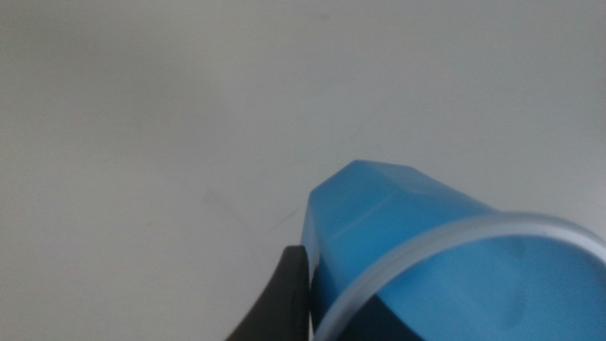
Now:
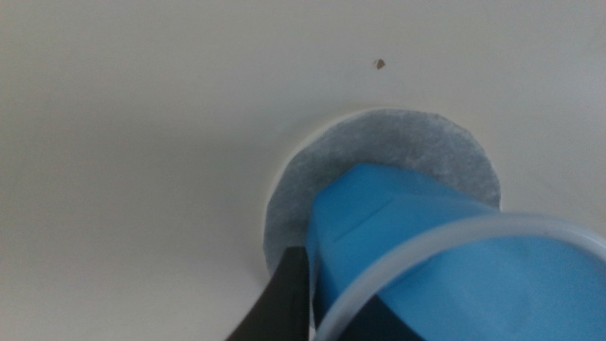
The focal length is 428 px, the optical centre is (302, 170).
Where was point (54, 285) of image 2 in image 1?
[510, 52]
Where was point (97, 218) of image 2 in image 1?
[557, 20]
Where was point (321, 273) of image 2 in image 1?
on the gripper
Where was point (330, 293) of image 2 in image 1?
on the gripper
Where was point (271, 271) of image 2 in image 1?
on the gripper
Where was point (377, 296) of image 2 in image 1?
on the gripper
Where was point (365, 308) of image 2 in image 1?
on the gripper
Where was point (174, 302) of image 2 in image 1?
[569, 97]
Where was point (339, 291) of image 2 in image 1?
on the gripper
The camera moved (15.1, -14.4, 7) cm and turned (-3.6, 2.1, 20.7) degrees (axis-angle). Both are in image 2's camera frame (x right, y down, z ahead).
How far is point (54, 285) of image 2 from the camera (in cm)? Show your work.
Same point in image 1: (510, 52)
Lens distortion: small
Without the rotation = (510, 52) rotated by (3.6, -2.1, -20.7) degrees = (436, -39)
Parallax in x = 436 - 54 = 382 px
Pixels from centre = 436 - 302 = 134 px
Depth = (focal length * move right - pixels from centre * move ahead) / parallax = (428 * 15.1 - 134 * 7) / 382 = (6462.8 - 938) / 382 = 5524.8 / 382 = 14.5 cm
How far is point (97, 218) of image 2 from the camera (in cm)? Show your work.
Same point in image 1: (557, 20)
Lens distortion: small
Without the rotation = (557, 20) rotated by (3.6, -2.1, -20.7) degrees = (469, -87)
Parallax in x = 469 - 97 = 372 px
Pixels from centre = 469 - 302 = 167 px
Depth = (focal length * move right - pixels from centre * move ahead) / parallax = (428 * 15.1 - 167 * 7) / 372 = (6462.8 - 1169) / 372 = 5293.8 / 372 = 14.2 cm
